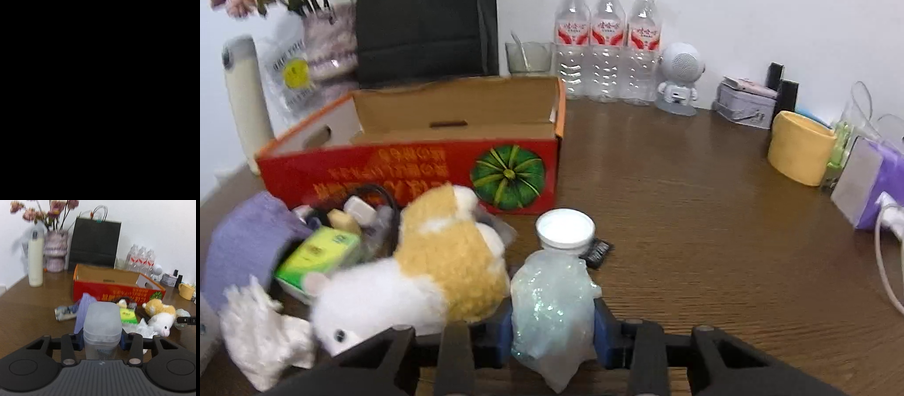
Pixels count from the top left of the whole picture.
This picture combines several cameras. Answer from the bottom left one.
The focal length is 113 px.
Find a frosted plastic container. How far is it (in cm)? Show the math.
Pixel: (102, 325)
Edges: (83, 329), (121, 331)
Size in pixels = sqrt((121 - 83)^2 + (331 - 329)^2) = 38 px
True size ≈ 3.7 cm
Depth = focal length * true size / size in pixels = 113 * 3.7 / 38 = 11.0 cm
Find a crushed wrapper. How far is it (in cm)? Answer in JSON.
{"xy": [65, 313], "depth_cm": 26.0}
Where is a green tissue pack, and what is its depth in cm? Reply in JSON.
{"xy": [127, 316], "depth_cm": 28.1}
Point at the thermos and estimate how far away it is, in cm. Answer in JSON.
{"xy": [36, 260], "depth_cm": 34.7}
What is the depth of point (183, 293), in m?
0.571
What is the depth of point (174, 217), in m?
0.549
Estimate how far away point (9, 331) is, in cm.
18.2
